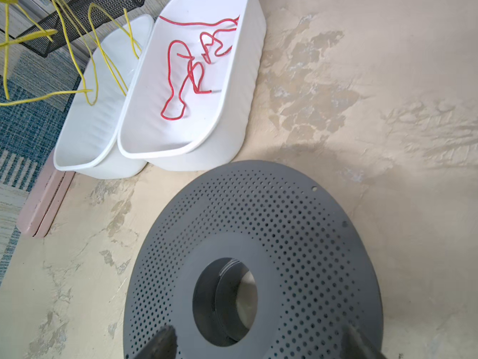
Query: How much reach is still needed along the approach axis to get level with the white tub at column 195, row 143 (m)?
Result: 0.170 m
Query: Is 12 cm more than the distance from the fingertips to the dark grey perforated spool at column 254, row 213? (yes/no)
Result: yes
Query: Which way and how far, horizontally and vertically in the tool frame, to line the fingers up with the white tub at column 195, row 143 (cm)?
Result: 5.8 cm left, then 3.3 cm up
